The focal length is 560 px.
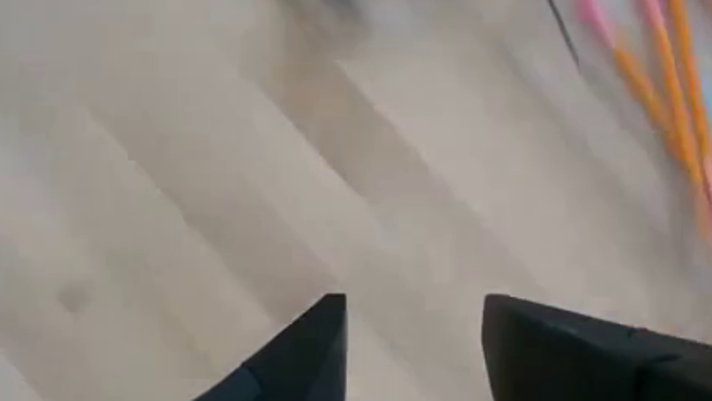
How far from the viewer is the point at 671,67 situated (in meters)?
0.36

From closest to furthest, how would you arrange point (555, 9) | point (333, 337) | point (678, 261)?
point (333, 337)
point (678, 261)
point (555, 9)

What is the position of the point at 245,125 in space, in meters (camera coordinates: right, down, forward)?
(-0.074, -0.051, 0.379)

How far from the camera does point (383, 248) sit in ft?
1.18

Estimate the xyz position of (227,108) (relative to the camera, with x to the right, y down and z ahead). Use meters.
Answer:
(-0.087, -0.062, 0.382)

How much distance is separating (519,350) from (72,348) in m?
0.35

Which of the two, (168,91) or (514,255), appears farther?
(168,91)

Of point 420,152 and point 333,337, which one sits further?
point 420,152

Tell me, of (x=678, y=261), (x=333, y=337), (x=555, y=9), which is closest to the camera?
(x=333, y=337)

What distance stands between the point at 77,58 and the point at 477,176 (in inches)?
11.34

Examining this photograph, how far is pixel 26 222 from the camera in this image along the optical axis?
0.38 metres

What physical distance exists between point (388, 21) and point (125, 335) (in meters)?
0.27

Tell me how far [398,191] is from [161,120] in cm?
16.9

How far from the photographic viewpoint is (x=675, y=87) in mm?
361

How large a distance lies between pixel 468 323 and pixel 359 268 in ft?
0.26

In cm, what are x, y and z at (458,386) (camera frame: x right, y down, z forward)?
(6.5, 11.7, 34.3)

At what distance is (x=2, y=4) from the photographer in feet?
1.33

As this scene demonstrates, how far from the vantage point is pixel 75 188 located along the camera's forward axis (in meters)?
0.38

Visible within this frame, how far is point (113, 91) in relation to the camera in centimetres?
38.9

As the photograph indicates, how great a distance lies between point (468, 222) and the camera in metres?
0.36

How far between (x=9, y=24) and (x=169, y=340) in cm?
25.3

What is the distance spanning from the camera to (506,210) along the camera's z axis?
35.9cm
